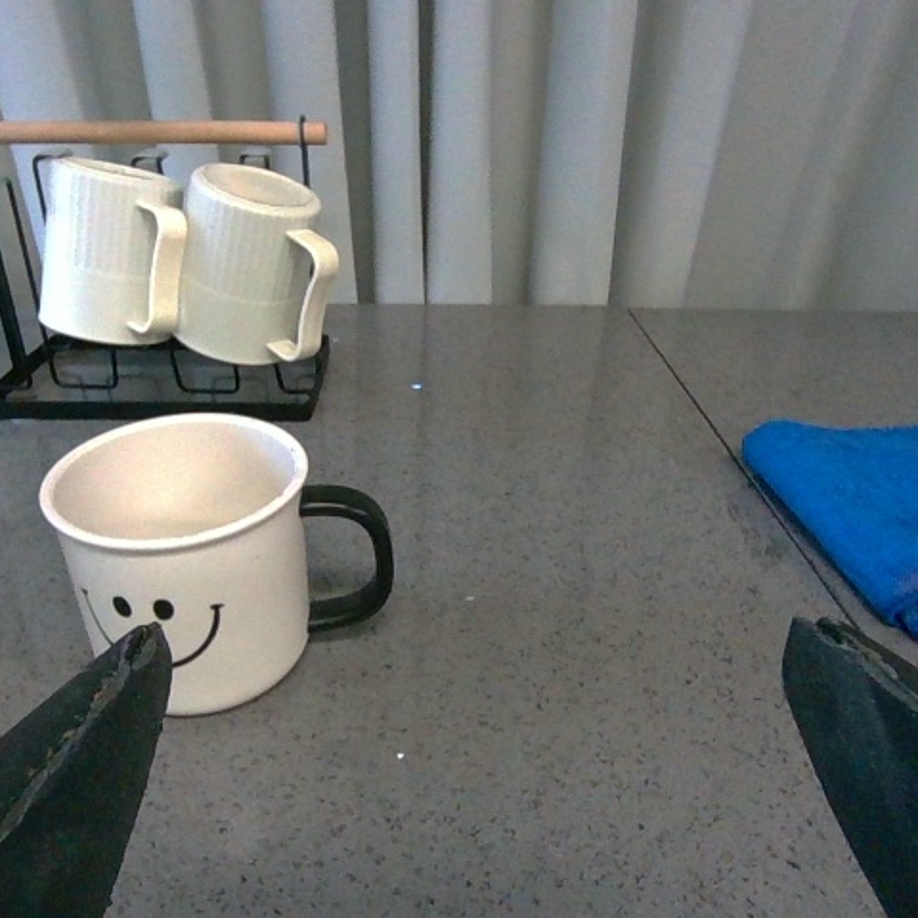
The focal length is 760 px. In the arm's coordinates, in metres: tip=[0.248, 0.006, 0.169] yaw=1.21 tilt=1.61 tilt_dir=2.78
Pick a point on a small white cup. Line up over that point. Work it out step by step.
Small white cup: pixel (113, 234)
Going straight down, the gripper lands: below the image
Error right in the image ≈ -0.171 m
Error up in the image ≈ 0.368 m
Image right, in the arm's axes = (cos(yaw), sin(yaw)) = (cos(1.21), sin(1.21)) = (0.353, 0.936)
Image up, in the arm's axes = (-sin(yaw), cos(yaw)) = (-0.936, 0.353)
Move = error right × image right + error up × image up = -0.171 × (0.353, 0.936) + 0.368 × (-0.936, 0.353) = (-0.405, -0.030) m
New position = tip + move = (0.248, 0.006) + (-0.405, -0.030) = (-0.157, -0.024) m
Distance to move = √((-0.405)² + (-0.030)²) = 0.406 m
Lined up to begin with (within 0.02 m)? 0.406 ≥ 0.02, so no
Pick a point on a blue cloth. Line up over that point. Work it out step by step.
Blue cloth: pixel (899, 502)
Going straight down, the gripper lands: below the image
Error right in the image ≈ 0.246 m
Error up in the image ≈ 0.256 m
Image right, in the arm's axes = (cos(yaw), sin(yaw)) = (cos(1.21), sin(1.21)) = (0.353, 0.936)
Image up, in the arm's axes = (-sin(yaw), cos(yaw)) = (-0.936, 0.353)
Move = error right × image right + error up × image up = 0.246 × (0.353, 0.936) + 0.256 × (-0.936, 0.353) = (-0.153, 0.321) m
New position = tip + move = (0.248, 0.006) + (-0.153, 0.321) = (0.095, 0.327) m
Distance to move = √((-0.153)² + 0.321²) = 0.356 m
Lined up to begin with (within 0.02 m)? 0.356 ≥ 0.02, so no
